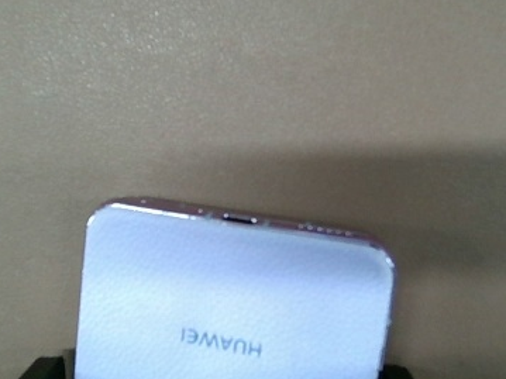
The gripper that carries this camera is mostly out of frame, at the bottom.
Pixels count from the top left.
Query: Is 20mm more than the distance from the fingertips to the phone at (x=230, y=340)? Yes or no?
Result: no
